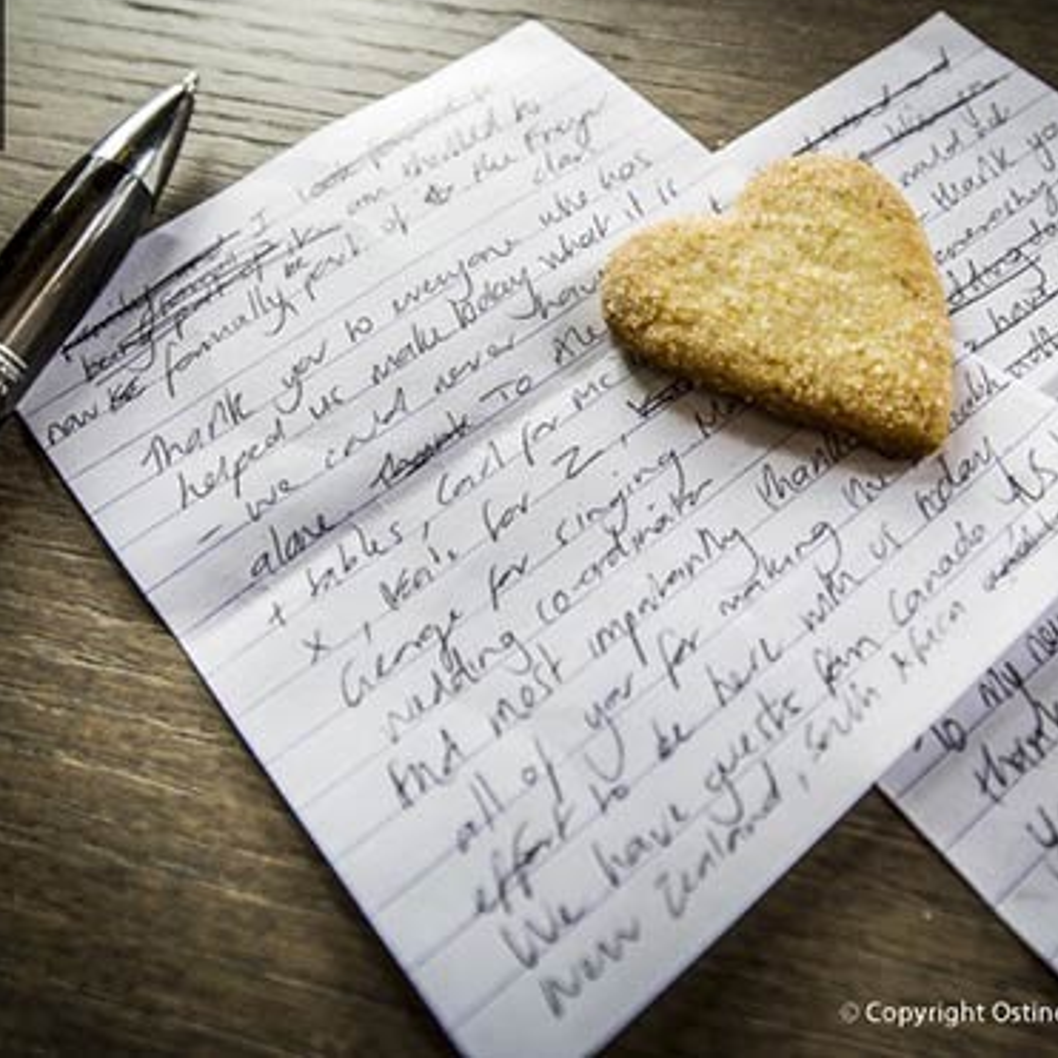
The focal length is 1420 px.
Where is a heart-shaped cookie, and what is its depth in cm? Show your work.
Position in the image: (797, 303)
Edges: (617, 249), (953, 352)
Span in pixels = sqrt((953 - 617)**2 + (352 - 249)**2) = 351 px
Actual span ~ 4.5 cm
Distance = focal length * actual span / span in pixels = 1420 * 4.5 / 351 = 18.2 cm
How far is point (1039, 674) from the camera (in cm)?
16.5
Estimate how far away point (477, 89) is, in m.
0.211
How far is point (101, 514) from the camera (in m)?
0.173
